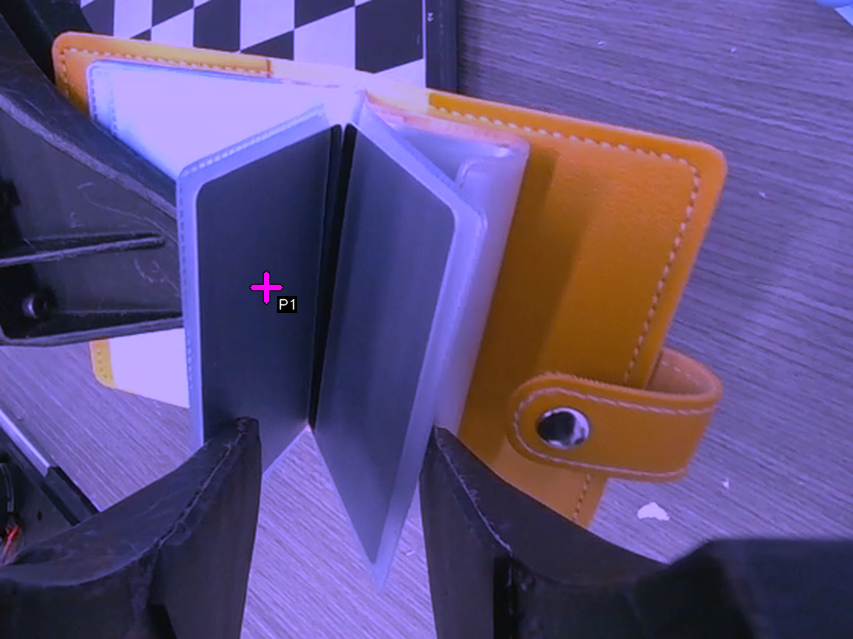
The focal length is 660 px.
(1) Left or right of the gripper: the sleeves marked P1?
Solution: left
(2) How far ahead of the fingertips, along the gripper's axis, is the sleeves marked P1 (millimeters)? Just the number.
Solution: 14
